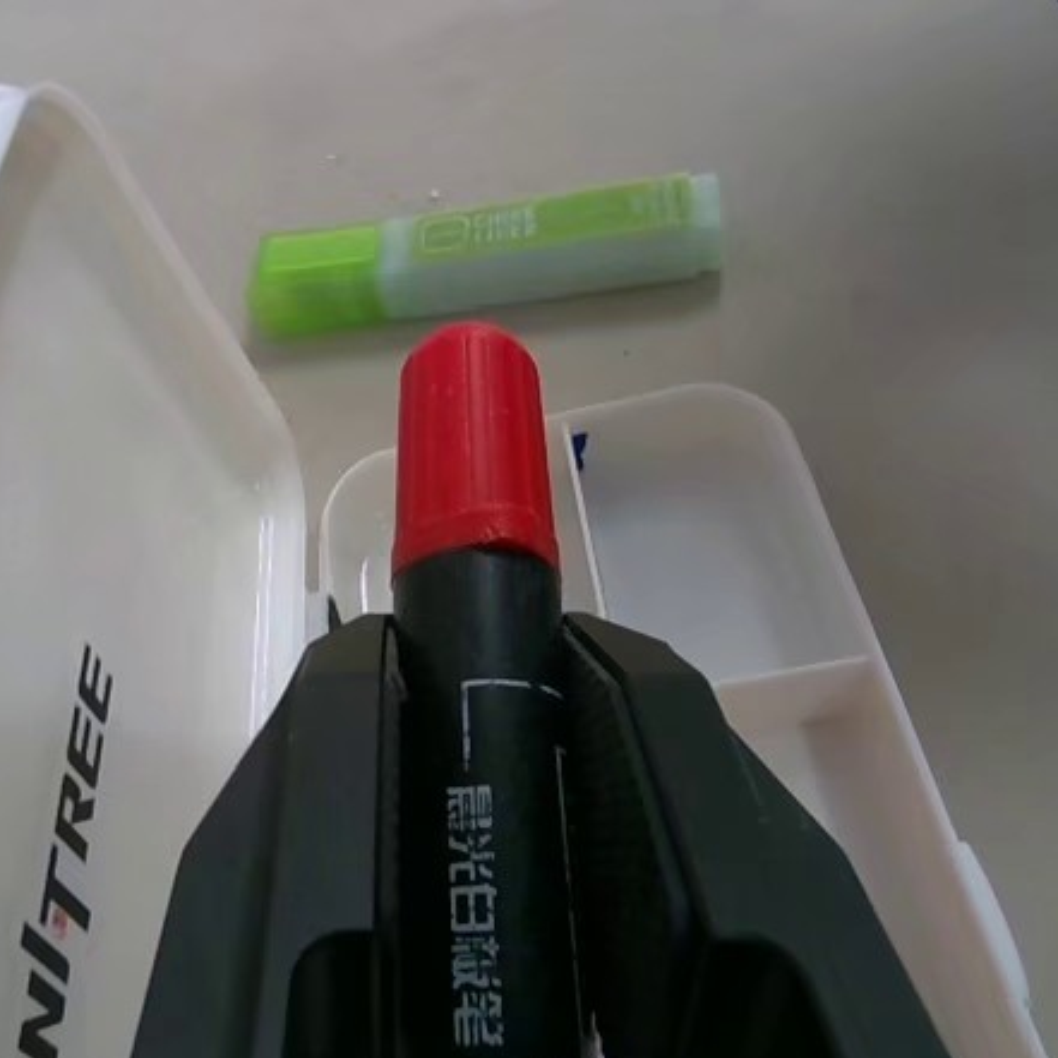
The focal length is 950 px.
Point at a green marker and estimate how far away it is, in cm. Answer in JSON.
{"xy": [648, 229], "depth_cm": 21.4}
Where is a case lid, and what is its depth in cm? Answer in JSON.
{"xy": [53, 469], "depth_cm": 13.1}
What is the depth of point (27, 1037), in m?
0.108
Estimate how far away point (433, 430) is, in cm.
10.5
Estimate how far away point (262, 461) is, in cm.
20.6
